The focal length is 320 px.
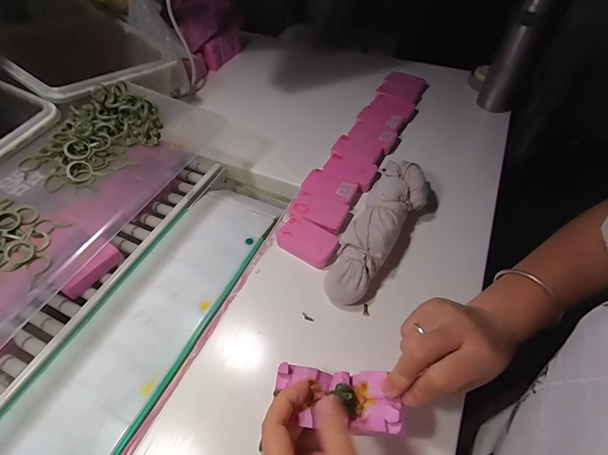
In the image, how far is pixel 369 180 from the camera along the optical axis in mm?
454

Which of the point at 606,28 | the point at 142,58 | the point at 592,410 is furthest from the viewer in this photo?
the point at 606,28

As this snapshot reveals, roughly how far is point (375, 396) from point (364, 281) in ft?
0.397

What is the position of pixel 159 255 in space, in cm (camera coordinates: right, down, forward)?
(-17.7, 3.4, 39.4)

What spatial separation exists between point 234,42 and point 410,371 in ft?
2.405

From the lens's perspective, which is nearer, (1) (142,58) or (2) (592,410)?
(2) (592,410)

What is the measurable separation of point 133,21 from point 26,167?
0.983 ft

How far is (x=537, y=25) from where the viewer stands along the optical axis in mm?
481

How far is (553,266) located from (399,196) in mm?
169

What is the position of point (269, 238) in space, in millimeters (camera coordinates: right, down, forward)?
(-45, 14, 421)

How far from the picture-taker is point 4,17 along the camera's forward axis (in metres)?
0.458

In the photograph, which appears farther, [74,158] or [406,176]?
[406,176]

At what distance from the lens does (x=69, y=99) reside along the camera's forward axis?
396 millimetres

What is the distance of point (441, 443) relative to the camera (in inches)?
10.79

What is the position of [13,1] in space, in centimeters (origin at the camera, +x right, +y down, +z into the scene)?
(-39.7, -30.9, 45.1)

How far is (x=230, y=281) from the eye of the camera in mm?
376

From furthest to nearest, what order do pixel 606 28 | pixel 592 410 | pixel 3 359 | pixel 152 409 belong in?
pixel 606 28 → pixel 3 359 → pixel 152 409 → pixel 592 410

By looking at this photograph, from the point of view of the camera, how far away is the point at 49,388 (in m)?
0.303

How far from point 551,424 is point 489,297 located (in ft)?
0.389

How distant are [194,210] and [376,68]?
545 mm

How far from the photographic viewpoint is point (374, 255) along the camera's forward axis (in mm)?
351

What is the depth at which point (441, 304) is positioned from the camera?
0.871 feet

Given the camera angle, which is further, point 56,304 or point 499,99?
point 499,99
